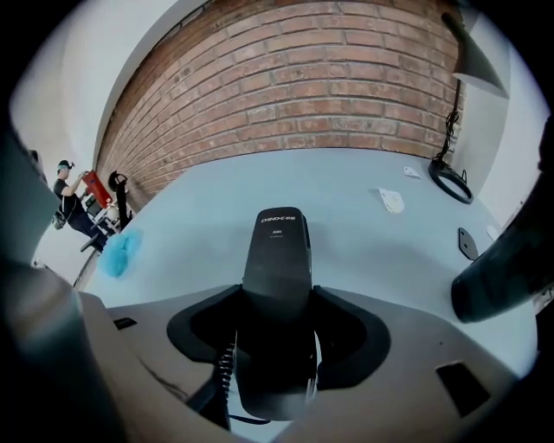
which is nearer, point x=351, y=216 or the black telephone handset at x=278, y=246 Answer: black telephone handset at x=278, y=246
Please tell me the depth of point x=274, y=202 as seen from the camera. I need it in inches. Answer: 9.8
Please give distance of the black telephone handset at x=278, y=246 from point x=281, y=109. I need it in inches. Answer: 19.1
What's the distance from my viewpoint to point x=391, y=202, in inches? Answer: 7.5
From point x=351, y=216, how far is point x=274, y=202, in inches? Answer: 5.4
